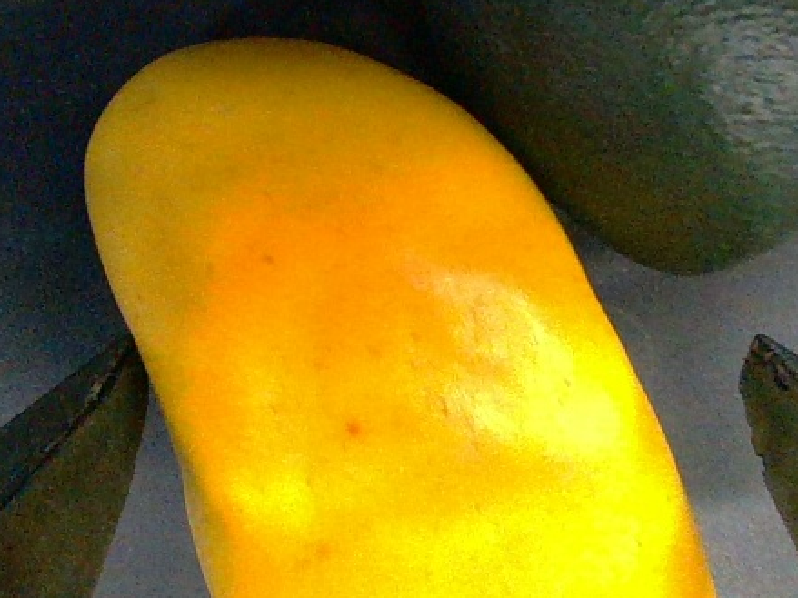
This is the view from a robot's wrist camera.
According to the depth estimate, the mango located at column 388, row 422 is 7 cm from the camera.
